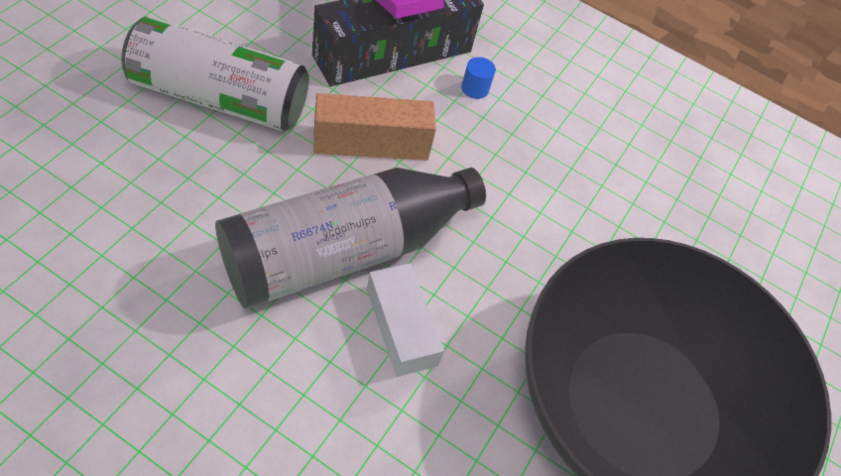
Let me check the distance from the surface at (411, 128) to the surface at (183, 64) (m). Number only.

0.175

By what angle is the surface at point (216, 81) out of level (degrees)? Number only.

53

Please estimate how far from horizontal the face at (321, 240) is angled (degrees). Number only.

36

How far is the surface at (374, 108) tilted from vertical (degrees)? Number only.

90

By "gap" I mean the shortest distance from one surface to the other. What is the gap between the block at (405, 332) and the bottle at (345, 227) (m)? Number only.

0.005

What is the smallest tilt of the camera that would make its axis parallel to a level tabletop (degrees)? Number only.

55

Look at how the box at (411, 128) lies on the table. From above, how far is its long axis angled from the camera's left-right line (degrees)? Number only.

3

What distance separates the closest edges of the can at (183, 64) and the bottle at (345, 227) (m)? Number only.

0.077

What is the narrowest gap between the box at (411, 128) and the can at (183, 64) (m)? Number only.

0.013

